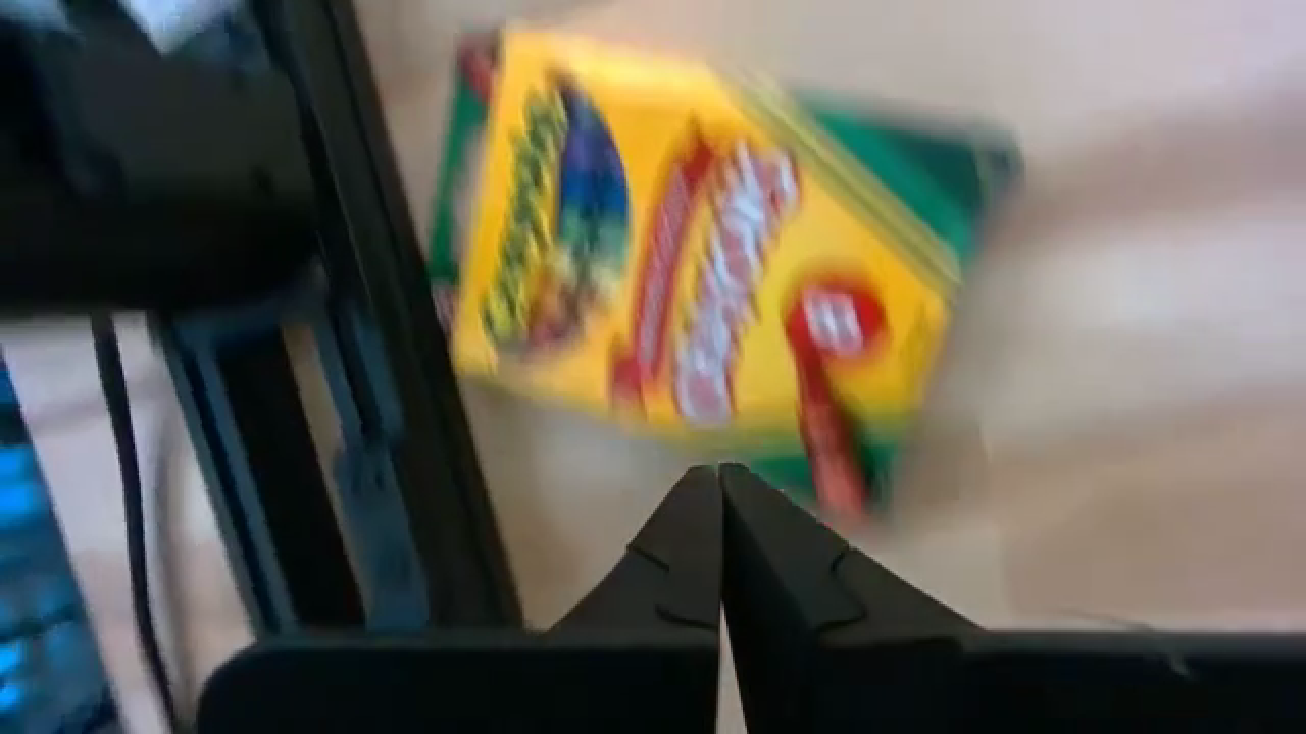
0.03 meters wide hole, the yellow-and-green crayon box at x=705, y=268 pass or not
no
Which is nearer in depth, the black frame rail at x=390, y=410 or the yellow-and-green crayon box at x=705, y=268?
the yellow-and-green crayon box
